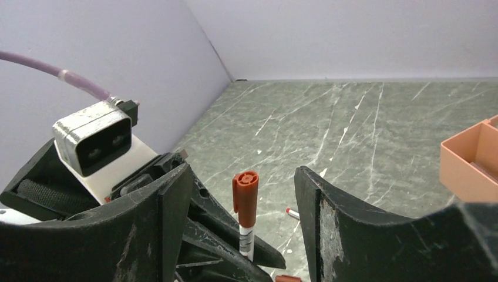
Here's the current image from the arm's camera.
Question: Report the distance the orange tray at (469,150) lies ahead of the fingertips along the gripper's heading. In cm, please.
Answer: 14.5

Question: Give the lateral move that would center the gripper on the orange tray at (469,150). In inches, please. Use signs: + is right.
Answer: +12.6

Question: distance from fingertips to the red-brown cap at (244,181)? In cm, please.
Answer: 1.1

